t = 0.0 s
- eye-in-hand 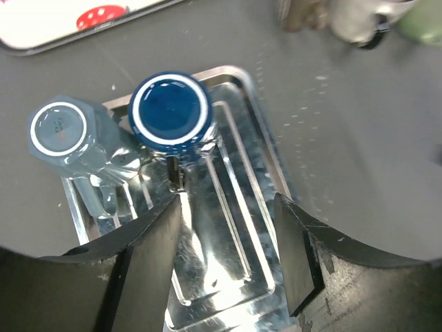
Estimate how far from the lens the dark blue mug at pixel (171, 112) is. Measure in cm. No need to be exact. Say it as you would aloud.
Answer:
twenty-six centimetres
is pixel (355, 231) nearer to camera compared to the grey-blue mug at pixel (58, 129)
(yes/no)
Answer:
no
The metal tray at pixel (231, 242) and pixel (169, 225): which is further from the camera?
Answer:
the metal tray at pixel (231, 242)
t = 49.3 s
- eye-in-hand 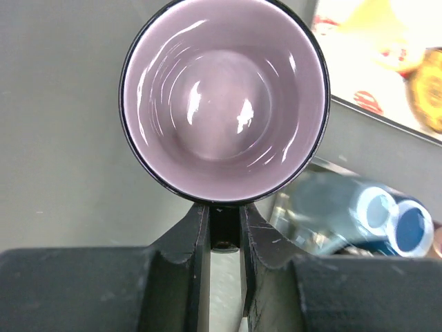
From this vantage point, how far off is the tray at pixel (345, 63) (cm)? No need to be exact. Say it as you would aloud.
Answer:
forty centimetres
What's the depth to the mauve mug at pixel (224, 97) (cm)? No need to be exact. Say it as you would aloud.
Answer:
fourteen centimetres
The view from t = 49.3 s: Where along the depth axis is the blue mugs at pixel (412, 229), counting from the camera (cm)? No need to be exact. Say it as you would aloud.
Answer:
thirty-four centimetres
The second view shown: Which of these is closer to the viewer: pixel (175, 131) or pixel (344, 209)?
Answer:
pixel (175, 131)
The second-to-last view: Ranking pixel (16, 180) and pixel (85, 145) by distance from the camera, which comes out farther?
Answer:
pixel (16, 180)
